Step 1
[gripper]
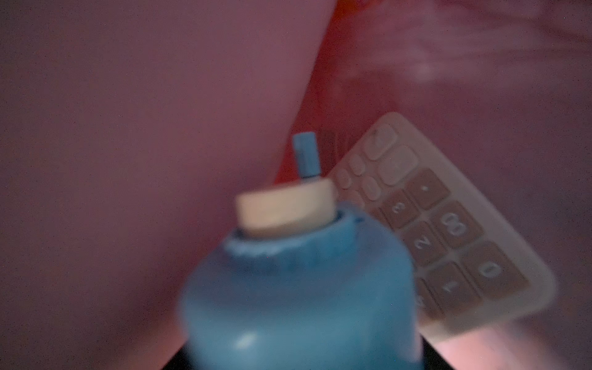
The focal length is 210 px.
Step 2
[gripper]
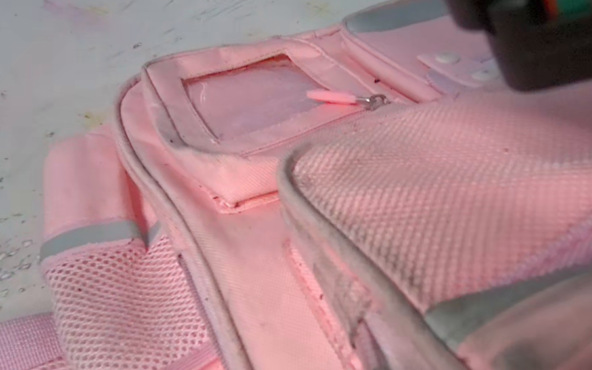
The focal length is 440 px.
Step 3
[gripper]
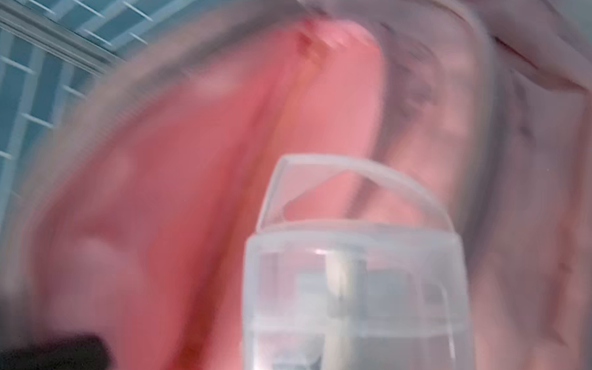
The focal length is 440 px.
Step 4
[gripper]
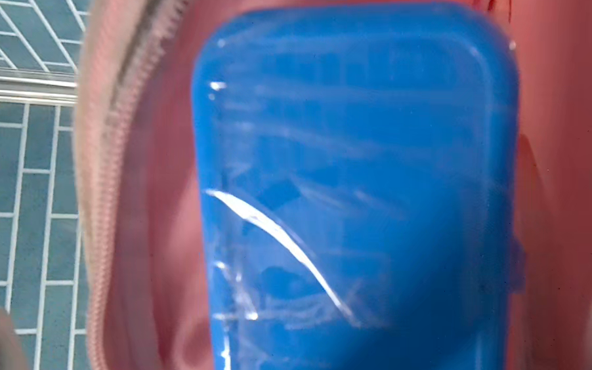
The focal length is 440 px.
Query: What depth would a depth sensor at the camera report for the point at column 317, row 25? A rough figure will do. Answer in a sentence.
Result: That's 0.07 m.
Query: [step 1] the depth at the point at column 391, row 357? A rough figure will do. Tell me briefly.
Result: Maybe 0.06 m.
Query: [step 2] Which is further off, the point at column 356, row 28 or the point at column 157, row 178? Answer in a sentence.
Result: The point at column 356, row 28 is further away.
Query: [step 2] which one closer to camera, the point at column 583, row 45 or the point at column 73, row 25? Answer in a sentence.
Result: It's the point at column 583, row 45.
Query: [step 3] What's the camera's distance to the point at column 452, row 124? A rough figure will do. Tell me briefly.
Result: Roughly 0.16 m from the viewpoint.
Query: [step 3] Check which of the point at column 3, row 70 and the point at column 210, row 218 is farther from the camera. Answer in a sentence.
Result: The point at column 3, row 70 lies farther out.
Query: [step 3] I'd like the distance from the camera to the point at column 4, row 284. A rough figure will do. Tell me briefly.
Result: About 0.16 m.
